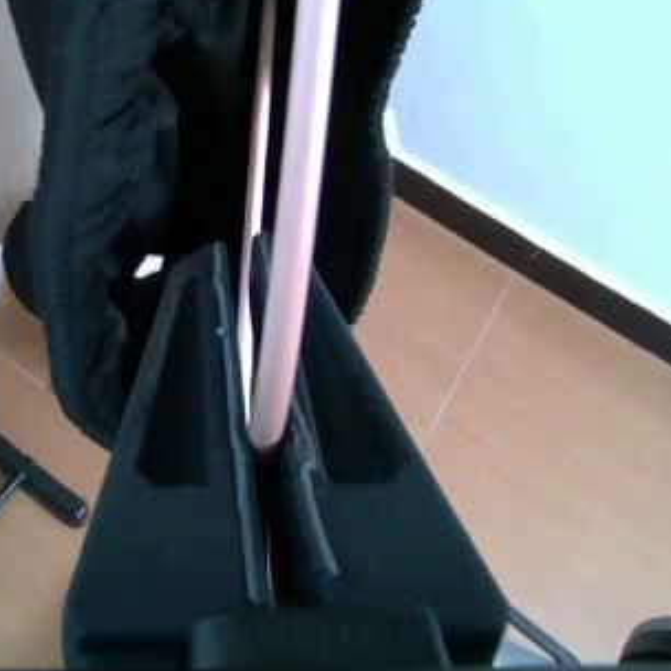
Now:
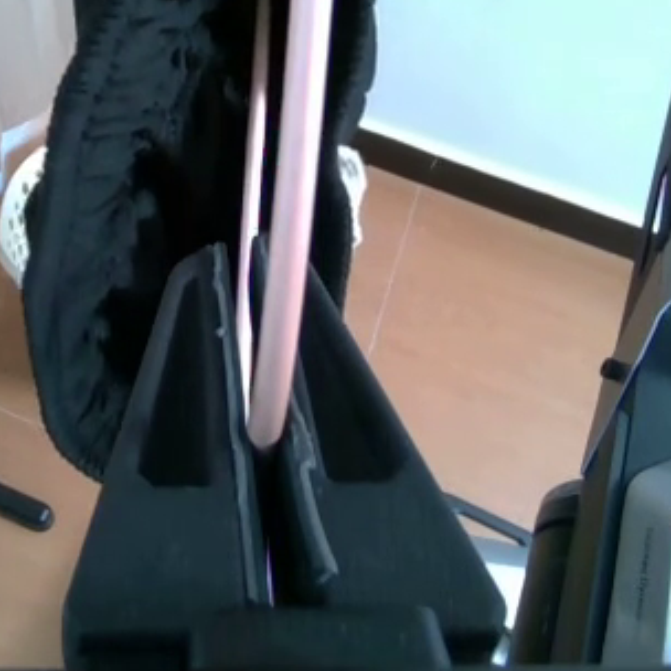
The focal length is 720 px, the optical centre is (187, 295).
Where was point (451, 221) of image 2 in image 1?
[541, 316]
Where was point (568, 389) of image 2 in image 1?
[632, 513]
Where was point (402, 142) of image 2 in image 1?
[503, 224]
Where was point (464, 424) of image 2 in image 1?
[515, 523]
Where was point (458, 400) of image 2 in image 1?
[513, 497]
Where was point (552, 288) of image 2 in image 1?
[634, 406]
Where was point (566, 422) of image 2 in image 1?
[622, 547]
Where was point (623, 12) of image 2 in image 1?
out of view
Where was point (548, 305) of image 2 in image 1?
[626, 423]
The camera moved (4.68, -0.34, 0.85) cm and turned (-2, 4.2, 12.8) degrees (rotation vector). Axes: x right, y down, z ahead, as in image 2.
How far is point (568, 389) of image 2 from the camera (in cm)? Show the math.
Match in image 1: (632, 513)
Lens distortion: small
Without the rotation = (632, 513) rotated by (2, -4.2, -12.8) degrees = (592, 385)
Shift in x = 592 - 568 = 24 px
Pixels from centre = 592 - 187 = 405 px
Depth = (focal length * move right - pixels from centre * move ahead) / shift = (720 * 4.68 - 405 * 0.85) / 24 = (3369.6 - 344.25) / 24 = 3025.35 / 24 = 126.1 cm
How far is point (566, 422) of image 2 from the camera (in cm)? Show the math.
Match in image 1: (622, 547)
Lens distortion: too large to triangulate
Estimated depth ~ 120.6 cm
